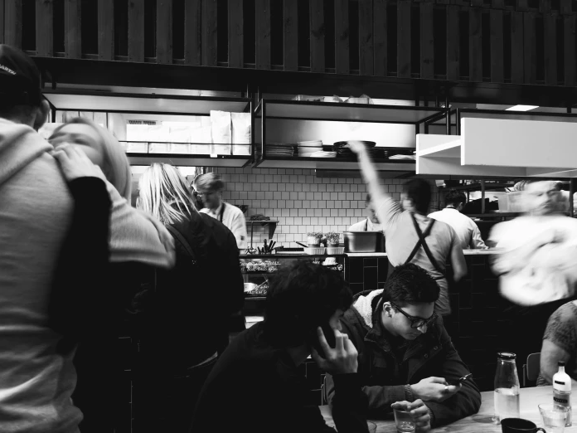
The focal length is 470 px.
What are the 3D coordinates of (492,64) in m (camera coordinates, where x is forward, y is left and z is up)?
(4.67, -1.99, 1.48)

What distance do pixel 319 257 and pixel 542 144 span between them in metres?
2.27

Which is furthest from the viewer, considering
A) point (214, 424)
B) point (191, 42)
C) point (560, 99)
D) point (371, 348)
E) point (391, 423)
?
point (560, 99)

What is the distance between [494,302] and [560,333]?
7.76 feet

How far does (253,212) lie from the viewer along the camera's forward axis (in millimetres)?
6055

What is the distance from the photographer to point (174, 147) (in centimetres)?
409

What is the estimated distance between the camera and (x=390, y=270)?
147 inches

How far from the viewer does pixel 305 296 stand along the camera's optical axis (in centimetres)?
141

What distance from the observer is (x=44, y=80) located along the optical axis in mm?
4164

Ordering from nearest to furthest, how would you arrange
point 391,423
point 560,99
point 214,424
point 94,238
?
point 94,238 < point 214,424 < point 391,423 < point 560,99

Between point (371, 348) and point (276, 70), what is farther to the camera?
point (276, 70)

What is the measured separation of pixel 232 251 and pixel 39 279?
4.65ft

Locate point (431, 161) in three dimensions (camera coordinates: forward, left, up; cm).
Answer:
(201, -60, 23)

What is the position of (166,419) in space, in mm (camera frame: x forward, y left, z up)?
(2129, 552, -914)

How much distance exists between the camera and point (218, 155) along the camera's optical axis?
13.5 feet

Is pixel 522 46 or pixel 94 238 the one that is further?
pixel 522 46

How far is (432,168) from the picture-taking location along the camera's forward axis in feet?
6.57

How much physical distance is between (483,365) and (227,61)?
11.5ft

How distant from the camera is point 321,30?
4366mm

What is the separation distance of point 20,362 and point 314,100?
386cm

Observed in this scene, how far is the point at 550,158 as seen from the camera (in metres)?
1.64

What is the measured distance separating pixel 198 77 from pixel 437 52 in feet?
7.64

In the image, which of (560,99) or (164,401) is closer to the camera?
(164,401)
